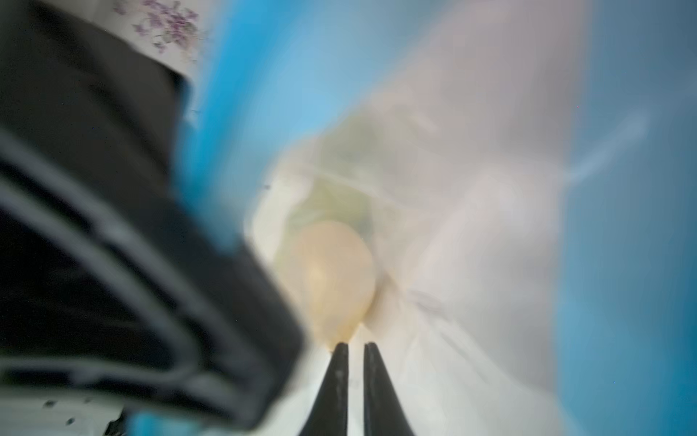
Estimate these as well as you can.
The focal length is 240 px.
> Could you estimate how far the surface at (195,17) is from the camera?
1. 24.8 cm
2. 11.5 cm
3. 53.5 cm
3
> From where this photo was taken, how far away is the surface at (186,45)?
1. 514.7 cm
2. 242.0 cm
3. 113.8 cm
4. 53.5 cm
4
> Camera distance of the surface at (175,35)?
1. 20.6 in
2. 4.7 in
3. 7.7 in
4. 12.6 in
1
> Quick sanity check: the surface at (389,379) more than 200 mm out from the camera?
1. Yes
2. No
2
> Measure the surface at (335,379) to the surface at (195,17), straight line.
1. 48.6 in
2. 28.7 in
2
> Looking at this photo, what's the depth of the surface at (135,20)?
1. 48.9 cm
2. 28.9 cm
1
